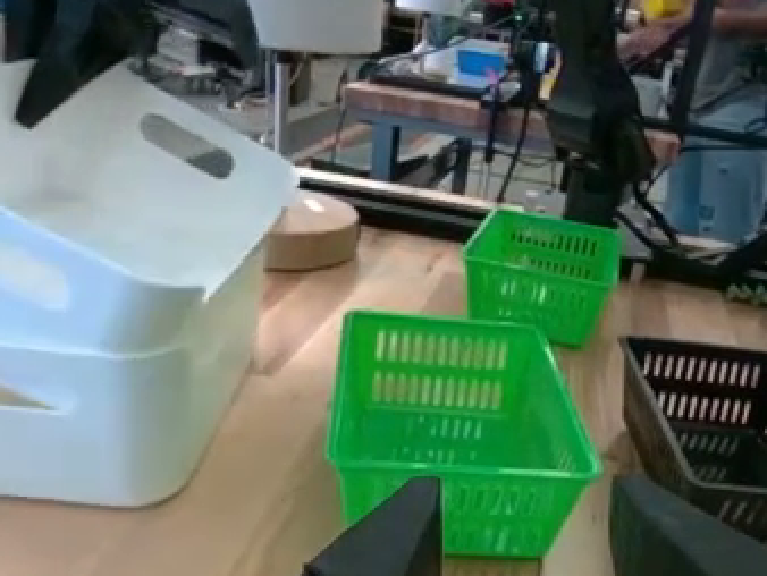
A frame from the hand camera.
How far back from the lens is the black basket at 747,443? 461 mm
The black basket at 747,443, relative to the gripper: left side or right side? right
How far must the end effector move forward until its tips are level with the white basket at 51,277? 185 mm
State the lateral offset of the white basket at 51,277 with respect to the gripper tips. 174 mm to the left
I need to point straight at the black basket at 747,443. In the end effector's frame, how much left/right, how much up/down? 164 mm to the right; 137 mm down
